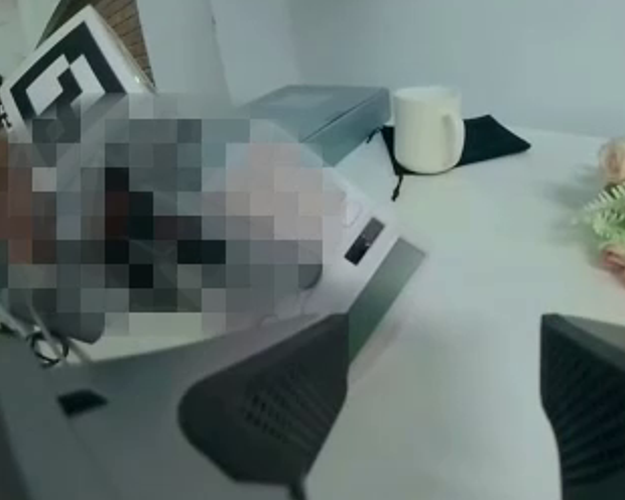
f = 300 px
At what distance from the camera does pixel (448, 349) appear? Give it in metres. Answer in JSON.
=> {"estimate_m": 0.199}
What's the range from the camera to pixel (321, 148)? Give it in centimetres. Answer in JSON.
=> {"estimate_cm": 38.8}
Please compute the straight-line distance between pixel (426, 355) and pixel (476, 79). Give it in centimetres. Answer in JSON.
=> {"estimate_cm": 46.8}
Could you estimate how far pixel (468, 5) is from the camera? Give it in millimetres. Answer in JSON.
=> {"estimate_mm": 342}
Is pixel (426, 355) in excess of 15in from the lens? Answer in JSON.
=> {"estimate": false}
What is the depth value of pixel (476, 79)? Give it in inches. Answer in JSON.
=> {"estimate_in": 16.3}
